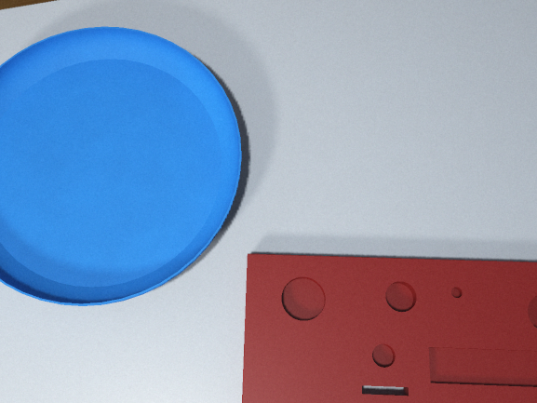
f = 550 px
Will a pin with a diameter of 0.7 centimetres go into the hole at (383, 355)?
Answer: yes
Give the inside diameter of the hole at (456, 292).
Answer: 0.6 centimetres
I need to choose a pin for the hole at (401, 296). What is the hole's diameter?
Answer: 1.6 centimetres
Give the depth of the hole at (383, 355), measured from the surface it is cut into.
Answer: 0.5 centimetres
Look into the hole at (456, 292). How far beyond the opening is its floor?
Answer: 0.4 centimetres
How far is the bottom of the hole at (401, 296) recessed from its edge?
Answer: 0.7 centimetres
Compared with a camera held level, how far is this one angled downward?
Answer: 73 deg
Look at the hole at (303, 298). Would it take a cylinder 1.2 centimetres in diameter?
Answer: yes
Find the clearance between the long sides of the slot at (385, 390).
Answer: 0.4 centimetres
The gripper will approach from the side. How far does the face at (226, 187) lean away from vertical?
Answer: 53 deg
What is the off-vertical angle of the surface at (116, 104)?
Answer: 90 deg
